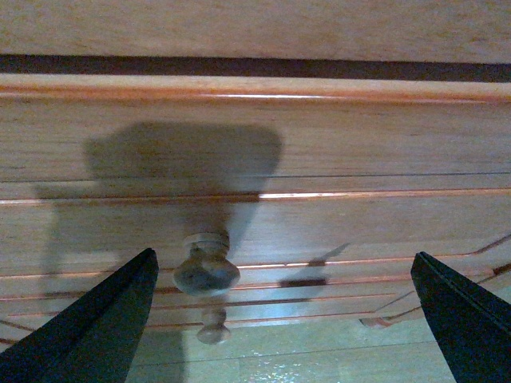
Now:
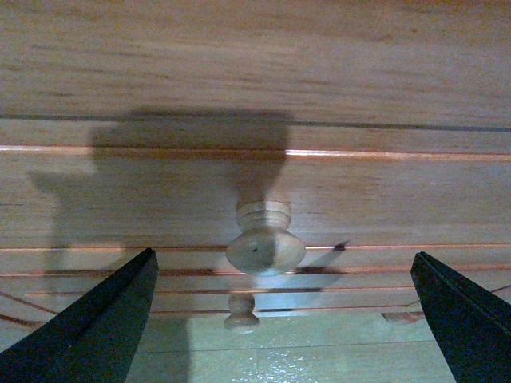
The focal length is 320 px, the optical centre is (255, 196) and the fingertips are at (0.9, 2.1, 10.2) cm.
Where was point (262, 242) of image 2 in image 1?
[197, 268]
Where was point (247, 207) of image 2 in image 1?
[190, 237]
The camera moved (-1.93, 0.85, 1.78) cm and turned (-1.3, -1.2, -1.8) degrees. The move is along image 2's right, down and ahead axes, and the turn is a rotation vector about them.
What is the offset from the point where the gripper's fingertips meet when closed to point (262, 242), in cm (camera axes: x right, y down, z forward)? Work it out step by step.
Match in image 1: (197, 268)
Lens distortion: small
Corrected for the turn = (197, 268) rotated by (1.3, 1.2, 1.8) degrees = (202, 258)
Parallax in x = 202 − 262 = -60 px
Pixels from centre = 202 − 255 = -53 px
Depth = (focal length × move right − pixels from centre × move ahead) / parallax = (320 × (-1.93) − (-53) × 1.78) / (-60) = (-617.6 − (-94.34)) / (-60) = -523.26 / (-60) = 8.7 cm
Right of the camera = (x − centre x) × depth / focal length = (262 − 255) × 8.7 / 320 = 0.2 cm
Down from the camera = (y − centre y) × depth / focal length = (242 − 196) × 8.7 / 320 = 1.3 cm
From the fingertips = (right, down, depth) − fingertips = (0.2, 1.3, 8.7) − (0.9, 2.1, 10.2) = (-0.7, -0.8, -1.5) cm
Is that point where the fingertips would close? maybe
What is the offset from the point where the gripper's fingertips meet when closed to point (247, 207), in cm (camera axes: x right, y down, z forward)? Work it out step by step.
Match in image 1: (190, 237)
Lens distortion: small
Corrected for the turn = (190, 237) rotated by (1.3, 1.2, 1.8) degrees = (196, 228)
Parallax in x = 196 − 247 = -51 px
Pixels from centre = 196 − 255 = -59 px
Depth = (focal length × move right − pixels from centre × move ahead) / parallax = (320 × (-1.93) − (-59) × 1.78) / (-51) = (-617.6 − (-105.02)) / (-51) = -512.58 / (-51) = 10.1 cm
Right of the camera = (x − centre x) × depth / focal length = (247 − 255) × 10.1 / 320 = -0.3 cm
Down from the camera = (y − centre y) × depth / focal length = (207 − 196) × 10.1 / 320 = 0.3 cm
From the fingertips = (right, down, depth) − fingertips = (-0.3, 0.3, 10.1) − (0.9, 2.1, 10.2) = (-1.2, -1.8, -0.1) cm
Is that point where the fingertips would close? maybe
